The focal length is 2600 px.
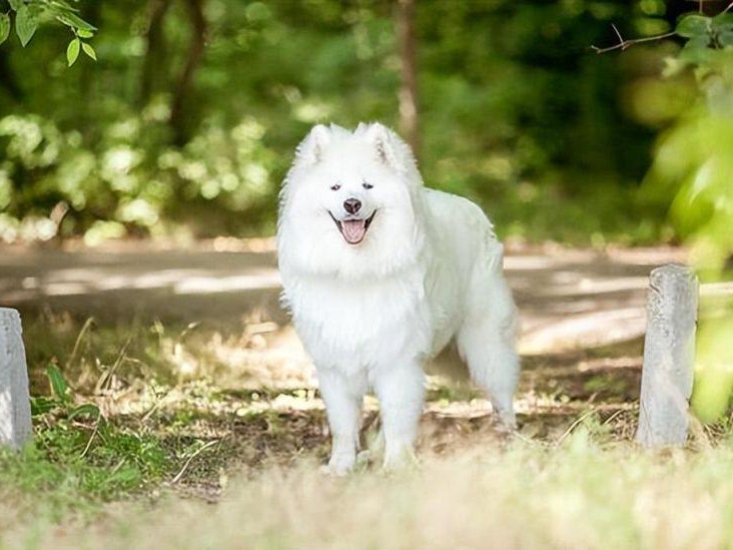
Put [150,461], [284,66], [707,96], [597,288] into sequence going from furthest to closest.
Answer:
1. [284,66]
2. [597,288]
3. [150,461]
4. [707,96]

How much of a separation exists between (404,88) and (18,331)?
16.5m

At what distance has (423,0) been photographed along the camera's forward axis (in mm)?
35214

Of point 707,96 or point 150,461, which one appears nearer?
point 707,96

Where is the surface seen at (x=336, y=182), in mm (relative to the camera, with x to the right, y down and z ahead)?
(-113, -353, 9959)

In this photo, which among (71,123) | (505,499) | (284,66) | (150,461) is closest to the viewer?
(505,499)

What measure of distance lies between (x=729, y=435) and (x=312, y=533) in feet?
9.06

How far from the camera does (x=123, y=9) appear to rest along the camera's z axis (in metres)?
32.8

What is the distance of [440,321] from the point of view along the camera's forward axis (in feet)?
35.3

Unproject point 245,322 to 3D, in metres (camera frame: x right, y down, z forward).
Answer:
(-0.81, 0.32, 17.45)

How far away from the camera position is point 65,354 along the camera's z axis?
46.6 ft

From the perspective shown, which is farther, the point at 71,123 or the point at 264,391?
the point at 71,123

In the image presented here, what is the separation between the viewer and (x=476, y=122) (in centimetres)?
3340

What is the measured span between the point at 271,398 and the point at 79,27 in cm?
425

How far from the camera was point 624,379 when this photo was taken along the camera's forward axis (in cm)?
1504

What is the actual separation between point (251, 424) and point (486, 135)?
21.5 metres

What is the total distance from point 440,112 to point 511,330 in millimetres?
22159

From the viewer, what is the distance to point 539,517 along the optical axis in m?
7.44

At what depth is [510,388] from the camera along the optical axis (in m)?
11.5

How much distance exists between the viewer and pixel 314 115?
1282 inches

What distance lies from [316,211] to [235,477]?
3.90ft

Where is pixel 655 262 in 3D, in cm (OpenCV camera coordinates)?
(278, -12, 2502)

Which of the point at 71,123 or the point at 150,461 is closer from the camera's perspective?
the point at 150,461
